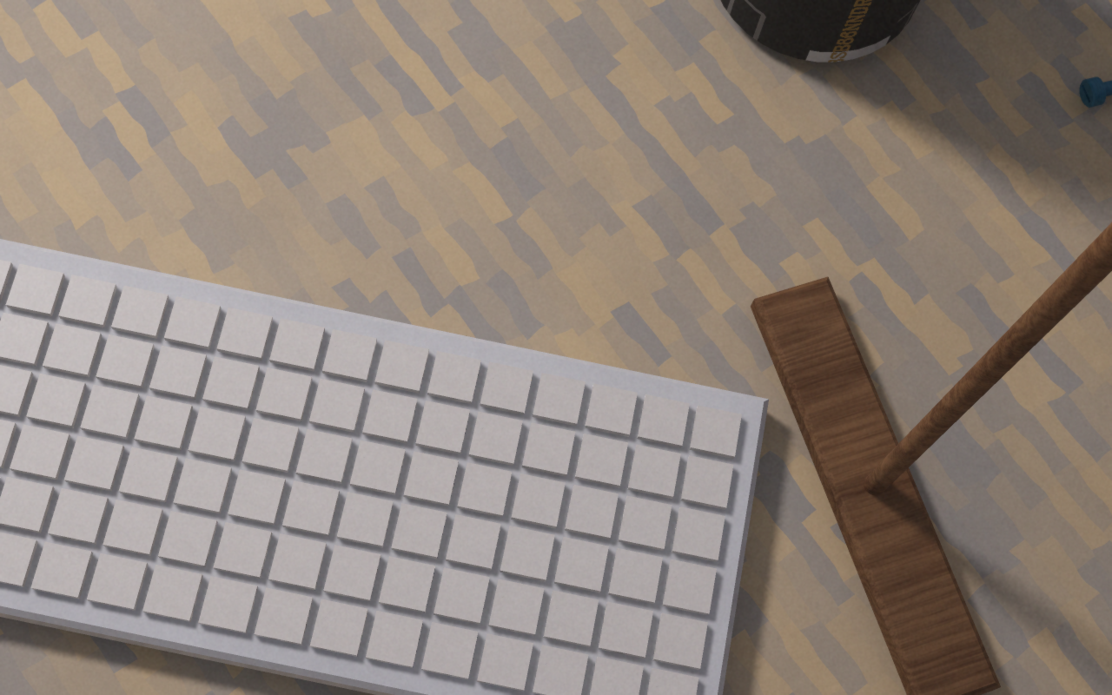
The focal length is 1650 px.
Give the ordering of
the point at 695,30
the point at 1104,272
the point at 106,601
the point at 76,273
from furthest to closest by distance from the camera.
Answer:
the point at 695,30
the point at 76,273
the point at 106,601
the point at 1104,272

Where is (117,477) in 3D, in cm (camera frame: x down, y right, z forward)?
(4.5, -15.1, 56.9)

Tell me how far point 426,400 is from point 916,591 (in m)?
0.184

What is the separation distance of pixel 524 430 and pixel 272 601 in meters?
0.105

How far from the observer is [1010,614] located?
59.0 cm

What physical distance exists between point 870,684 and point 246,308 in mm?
258

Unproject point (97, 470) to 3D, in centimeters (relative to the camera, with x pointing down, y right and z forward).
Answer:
(4.2, -15.7, 56.6)

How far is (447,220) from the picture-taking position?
625mm

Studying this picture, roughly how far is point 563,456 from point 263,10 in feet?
0.716

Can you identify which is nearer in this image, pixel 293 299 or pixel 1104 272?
pixel 1104 272

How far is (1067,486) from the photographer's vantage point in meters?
0.608

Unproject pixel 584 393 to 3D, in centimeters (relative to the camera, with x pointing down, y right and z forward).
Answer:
(1.7, 1.0, 59.1)

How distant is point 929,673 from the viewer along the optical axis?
0.569 metres

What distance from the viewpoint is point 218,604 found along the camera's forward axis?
1.817 feet

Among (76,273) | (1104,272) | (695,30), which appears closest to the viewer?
(1104,272)

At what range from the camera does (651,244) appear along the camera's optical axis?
628 millimetres

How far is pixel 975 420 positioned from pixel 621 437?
135 mm

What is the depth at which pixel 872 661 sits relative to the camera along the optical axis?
22.86 inches

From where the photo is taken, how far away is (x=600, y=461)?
0.580m

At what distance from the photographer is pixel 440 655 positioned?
553mm

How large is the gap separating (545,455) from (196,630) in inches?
5.20

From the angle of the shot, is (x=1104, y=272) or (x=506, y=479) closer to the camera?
(x=1104, y=272)
